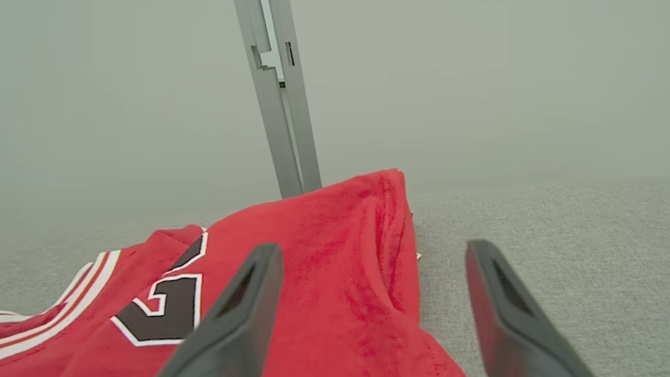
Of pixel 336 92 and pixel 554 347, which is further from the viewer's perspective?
pixel 336 92

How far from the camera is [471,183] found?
77.0 centimetres

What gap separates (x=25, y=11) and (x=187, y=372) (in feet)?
2.90

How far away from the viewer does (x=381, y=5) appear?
2.228ft

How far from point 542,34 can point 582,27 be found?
55 mm

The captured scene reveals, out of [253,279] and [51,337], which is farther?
[51,337]

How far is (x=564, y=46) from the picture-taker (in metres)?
0.67

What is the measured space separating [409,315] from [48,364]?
227 millimetres

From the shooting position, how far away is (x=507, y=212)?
1.354 ft

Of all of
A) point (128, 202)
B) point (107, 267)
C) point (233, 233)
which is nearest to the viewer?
point (233, 233)

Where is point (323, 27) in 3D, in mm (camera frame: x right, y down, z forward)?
(-15, -237, 703)

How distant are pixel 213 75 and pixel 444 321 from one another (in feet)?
1.96

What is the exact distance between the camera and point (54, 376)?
27.9 centimetres

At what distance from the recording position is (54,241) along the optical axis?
1.642 ft

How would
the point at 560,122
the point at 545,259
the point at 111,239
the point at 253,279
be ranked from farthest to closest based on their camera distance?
the point at 560,122
the point at 111,239
the point at 545,259
the point at 253,279

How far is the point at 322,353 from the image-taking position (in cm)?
24.9

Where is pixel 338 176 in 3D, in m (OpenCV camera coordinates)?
(0.009, -0.020, 0.793)

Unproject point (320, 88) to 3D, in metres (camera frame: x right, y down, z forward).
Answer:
(-0.020, -0.156, 0.741)

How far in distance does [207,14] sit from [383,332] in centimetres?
62.4

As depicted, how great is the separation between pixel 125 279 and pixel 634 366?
325 millimetres

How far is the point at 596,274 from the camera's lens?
1.022ft

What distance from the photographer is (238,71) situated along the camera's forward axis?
2.461 feet

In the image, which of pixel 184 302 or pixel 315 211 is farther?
pixel 315 211
